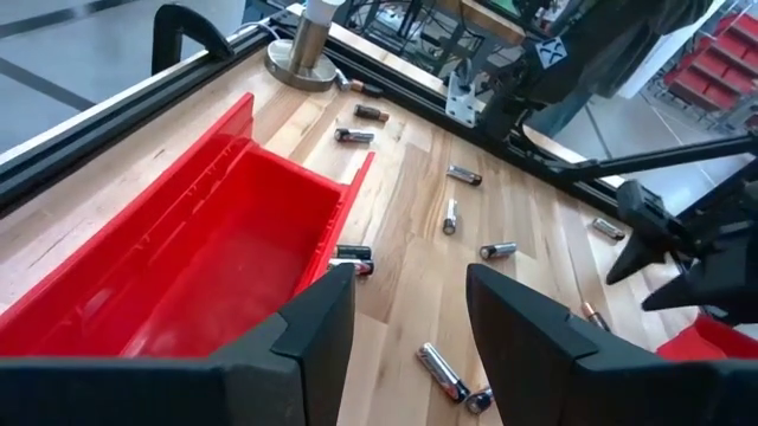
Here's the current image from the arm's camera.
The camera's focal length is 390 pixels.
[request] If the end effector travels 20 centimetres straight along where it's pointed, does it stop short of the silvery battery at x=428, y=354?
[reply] No.
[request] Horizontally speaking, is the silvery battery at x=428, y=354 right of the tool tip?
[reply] Yes.
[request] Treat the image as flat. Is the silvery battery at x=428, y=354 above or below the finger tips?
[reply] Below.
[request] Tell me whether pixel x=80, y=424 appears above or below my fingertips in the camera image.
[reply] Below.
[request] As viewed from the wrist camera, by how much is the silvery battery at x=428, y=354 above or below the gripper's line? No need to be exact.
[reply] 15 centimetres down.
